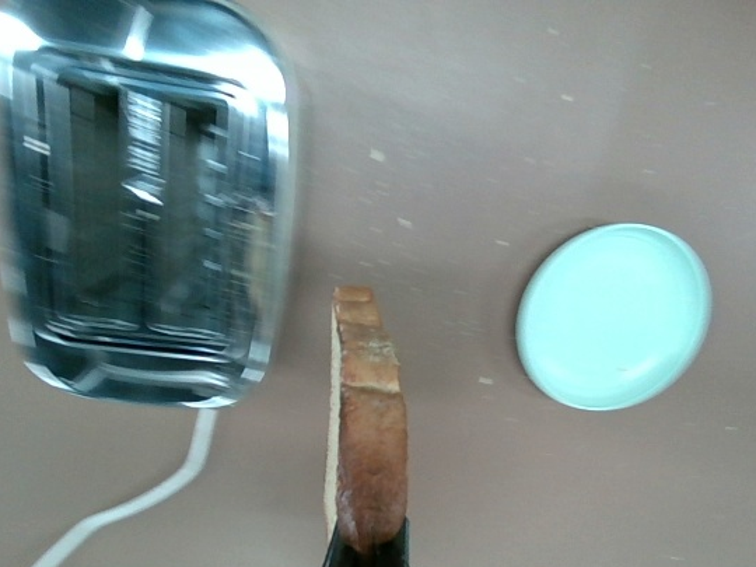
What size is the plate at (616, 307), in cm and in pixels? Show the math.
True span ≈ 20.5 cm
Edges: (518, 316), (709, 316)
Apparent span = 709 − 518 = 191 px
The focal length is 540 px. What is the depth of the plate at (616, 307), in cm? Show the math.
Depth = focal length × true span / apparent span = 540 × 20.5 / 191 = 58.0 cm
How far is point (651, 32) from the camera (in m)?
0.480
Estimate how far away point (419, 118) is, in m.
0.482
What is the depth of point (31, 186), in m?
0.301
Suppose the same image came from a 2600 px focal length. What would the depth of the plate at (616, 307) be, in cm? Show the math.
Depth = focal length × true span / apparent span = 2600 × 20.5 / 191 = 279.1 cm
